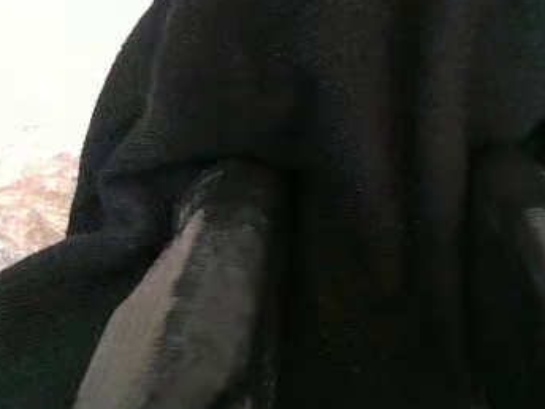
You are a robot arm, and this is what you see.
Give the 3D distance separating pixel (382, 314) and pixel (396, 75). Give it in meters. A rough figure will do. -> 0.03 m or so.
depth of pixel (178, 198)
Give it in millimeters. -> It's about 86 mm away.
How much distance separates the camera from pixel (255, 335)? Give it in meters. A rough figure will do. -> Somewhere near 0.06 m.
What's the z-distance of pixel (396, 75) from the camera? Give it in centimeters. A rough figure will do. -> 7 cm.
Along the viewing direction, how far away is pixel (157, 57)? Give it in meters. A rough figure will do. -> Its depth is about 0.08 m.
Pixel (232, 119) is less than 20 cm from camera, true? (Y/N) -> Y
